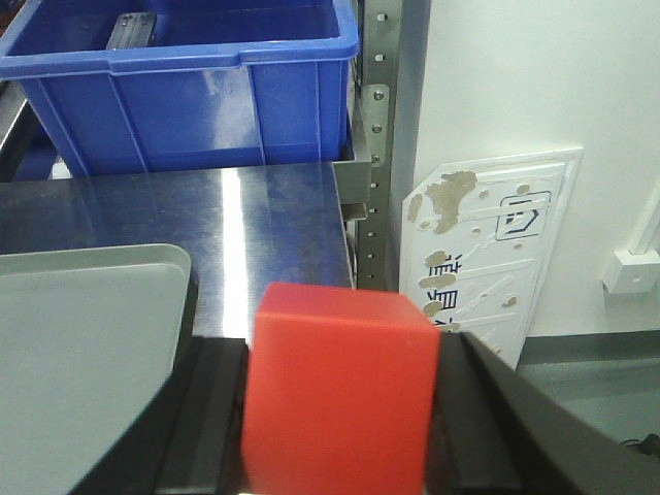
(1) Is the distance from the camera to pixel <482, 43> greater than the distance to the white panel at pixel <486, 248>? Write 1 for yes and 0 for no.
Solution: 0
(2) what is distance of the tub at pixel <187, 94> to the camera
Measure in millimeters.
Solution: Approx. 514 mm.
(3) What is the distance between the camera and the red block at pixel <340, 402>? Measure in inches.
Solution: Approx. 3 in.
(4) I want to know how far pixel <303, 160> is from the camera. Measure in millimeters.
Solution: Approx. 591 mm.
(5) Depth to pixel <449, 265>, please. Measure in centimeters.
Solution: Approx. 99 cm.
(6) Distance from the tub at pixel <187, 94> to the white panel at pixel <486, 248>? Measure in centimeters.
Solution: Approx. 67 cm.
